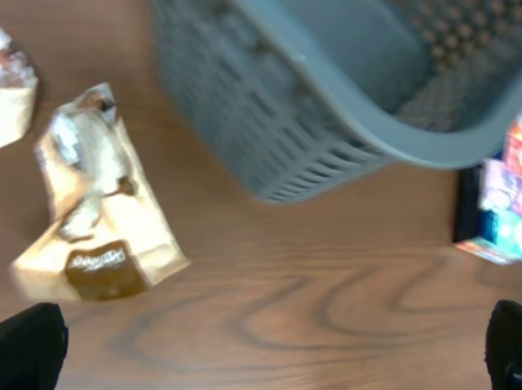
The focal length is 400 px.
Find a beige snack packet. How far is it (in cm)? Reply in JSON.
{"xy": [106, 253], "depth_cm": 38.4}
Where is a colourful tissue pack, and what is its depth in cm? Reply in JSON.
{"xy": [494, 229], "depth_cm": 48.1}
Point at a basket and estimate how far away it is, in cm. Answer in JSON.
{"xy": [273, 27], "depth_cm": 19.8}
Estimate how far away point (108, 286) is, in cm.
36.8
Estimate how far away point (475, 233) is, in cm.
49.2
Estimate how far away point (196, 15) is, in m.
0.272
